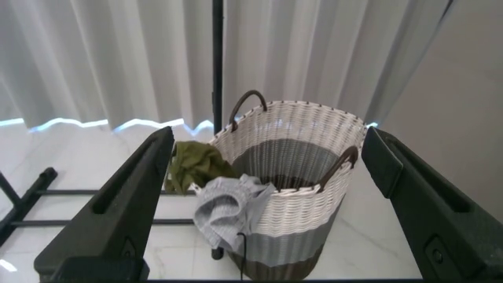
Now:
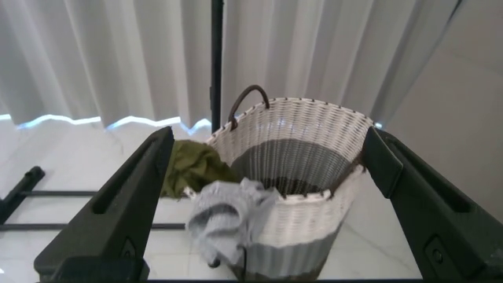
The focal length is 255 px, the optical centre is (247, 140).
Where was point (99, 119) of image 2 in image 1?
[106, 121]
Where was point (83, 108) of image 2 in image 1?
[91, 112]
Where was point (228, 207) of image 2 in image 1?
[229, 199]
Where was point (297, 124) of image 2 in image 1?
[293, 125]
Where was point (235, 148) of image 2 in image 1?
[235, 148]
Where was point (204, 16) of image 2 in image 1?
[206, 24]
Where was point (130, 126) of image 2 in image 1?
[135, 129]
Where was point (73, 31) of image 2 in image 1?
[82, 39]
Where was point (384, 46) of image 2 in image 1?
[378, 49]
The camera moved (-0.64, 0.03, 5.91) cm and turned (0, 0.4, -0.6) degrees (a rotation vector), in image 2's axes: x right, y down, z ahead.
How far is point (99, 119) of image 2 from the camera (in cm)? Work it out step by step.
Same point in image 1: (106, 121)
Lens distortion: small
Without the rotation = (106, 121) rotated by (0, -0.4, 0.6) degrees = (104, 119)
Shift in x = 104 - 99 = 5 px, too small to triangulate
Depth ~ 133.7 cm
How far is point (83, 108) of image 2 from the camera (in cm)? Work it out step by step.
Same point in image 1: (91, 112)
Lens distortion: small
Without the rotation = (91, 112) rotated by (0, -0.4, 0.6) degrees = (89, 110)
Shift in x = 89 - 83 = 6 px, too small to triangulate
Depth ~ 130.9 cm
